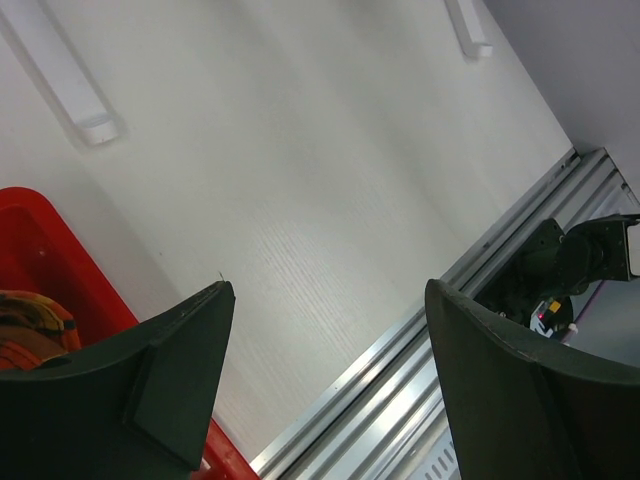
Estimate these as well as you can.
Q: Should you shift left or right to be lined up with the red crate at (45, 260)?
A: left
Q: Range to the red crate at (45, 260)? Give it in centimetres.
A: 27
